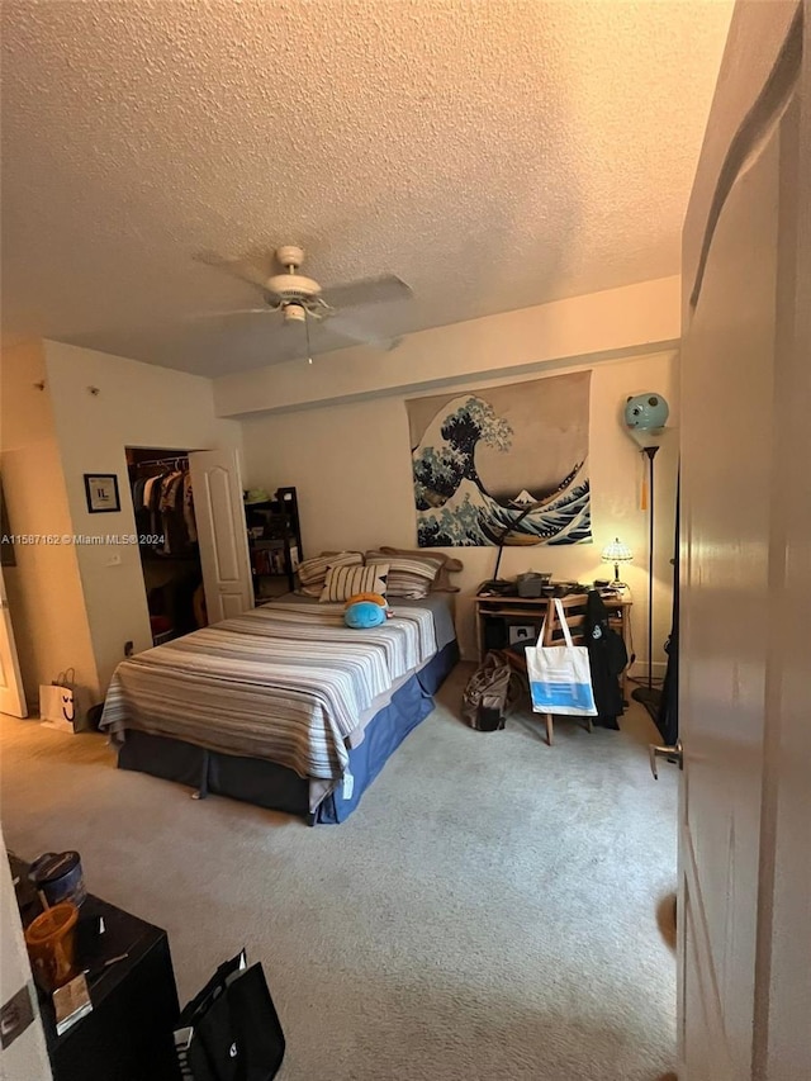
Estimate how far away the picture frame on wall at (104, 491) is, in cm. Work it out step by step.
Opposite edges: (102, 473), (102, 513)
True size ≈ 29.3 cm
Size in pixels = 513 − 473 = 40 px
Focal length ≈ 480 px
Distance from the camera = focal length × true size / size in pixels = 480 × 29.3 / 40 = 351.6 cm
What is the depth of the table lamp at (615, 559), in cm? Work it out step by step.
Opposite edges: (620, 540), (610, 586)
True size ≈ 32.9 cm
Size in pixels = √((620 − 610)² + (586 − 540)²) = 47 px
Distance from the camera = focal length × true size / size in pixels = 480 × 32.9 / 47 = 336.0 cm
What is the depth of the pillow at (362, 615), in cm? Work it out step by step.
Opposite edges: (343, 615), (386, 615)
True size ≈ 28.0 cm
Size in pixels = 386 − 343 = 43 px
Distance from the camera = focal length × true size / size in pixels = 480 × 28.0 / 43 = 312.6 cm
